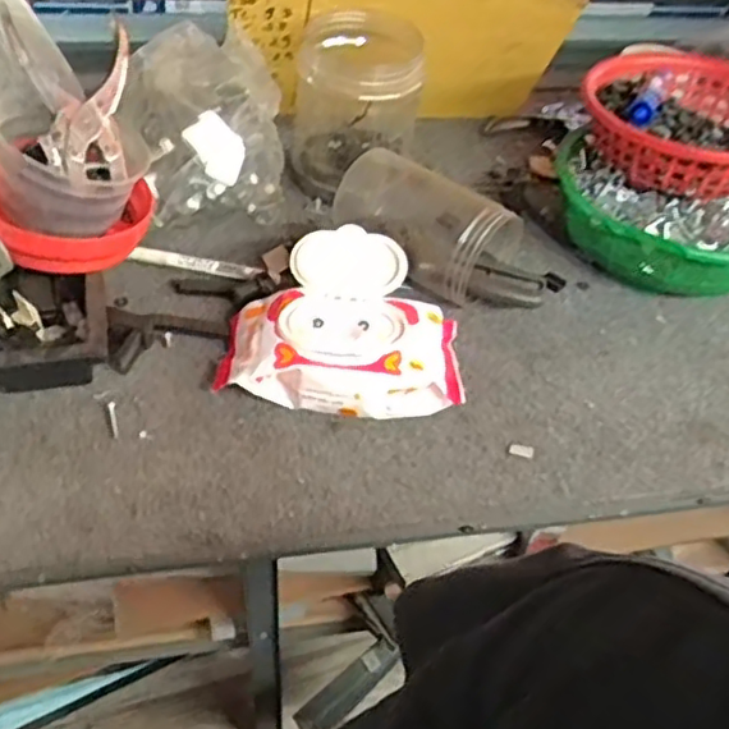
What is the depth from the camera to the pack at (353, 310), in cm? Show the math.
Edges: (211, 385), (463, 385)
Physical span across the line of sight ~ 19.7 cm
Span in pixels = 463 - 211 = 252 px
Focal length ~ 790 px
Depth = focal length * physical span / span in pixels = 790 * 19.7 / 252 = 61.8 cm
